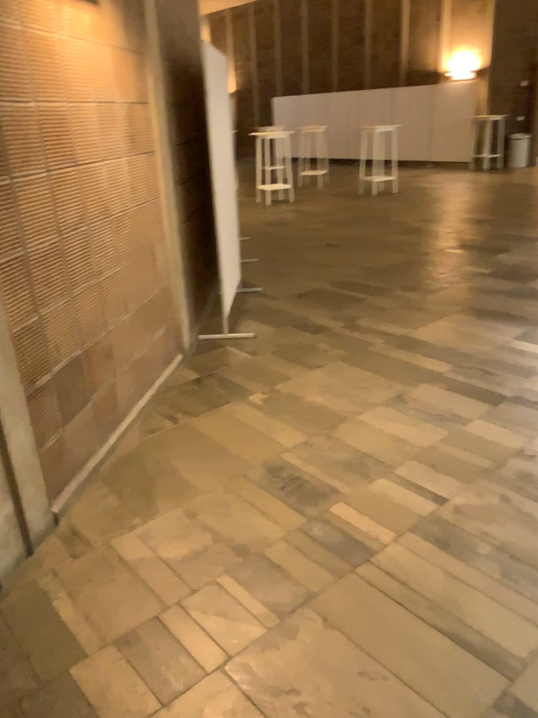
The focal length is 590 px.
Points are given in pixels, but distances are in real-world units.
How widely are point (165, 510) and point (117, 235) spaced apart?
1.38 meters

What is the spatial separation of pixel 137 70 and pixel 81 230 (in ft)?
3.66

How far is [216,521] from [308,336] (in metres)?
2.10

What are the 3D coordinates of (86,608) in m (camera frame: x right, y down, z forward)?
(-0.61, 0.84, 1.99)

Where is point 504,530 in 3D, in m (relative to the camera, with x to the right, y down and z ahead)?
(0.88, 0.65, 2.24)

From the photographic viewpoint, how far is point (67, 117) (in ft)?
8.03

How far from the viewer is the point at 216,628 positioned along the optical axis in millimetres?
1877

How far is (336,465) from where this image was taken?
270 centimetres

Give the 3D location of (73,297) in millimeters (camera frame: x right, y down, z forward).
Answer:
(-841, -254, 2533)

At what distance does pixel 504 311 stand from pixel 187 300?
2402 millimetres

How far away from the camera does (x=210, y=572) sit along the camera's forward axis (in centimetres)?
211

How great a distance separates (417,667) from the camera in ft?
5.60

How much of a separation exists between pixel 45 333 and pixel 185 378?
55.7 inches

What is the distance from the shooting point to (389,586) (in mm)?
2006

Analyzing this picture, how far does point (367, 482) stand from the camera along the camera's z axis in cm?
257

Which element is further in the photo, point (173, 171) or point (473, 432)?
point (173, 171)

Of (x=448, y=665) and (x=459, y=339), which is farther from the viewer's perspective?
(x=459, y=339)

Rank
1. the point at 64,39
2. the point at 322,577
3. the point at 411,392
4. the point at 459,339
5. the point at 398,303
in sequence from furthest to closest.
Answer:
the point at 398,303 → the point at 459,339 → the point at 411,392 → the point at 64,39 → the point at 322,577

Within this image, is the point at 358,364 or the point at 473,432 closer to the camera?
the point at 473,432

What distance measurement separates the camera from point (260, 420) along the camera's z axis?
10.3ft

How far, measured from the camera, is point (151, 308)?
135 inches

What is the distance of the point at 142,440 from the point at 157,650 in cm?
132

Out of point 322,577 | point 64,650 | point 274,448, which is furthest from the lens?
point 274,448
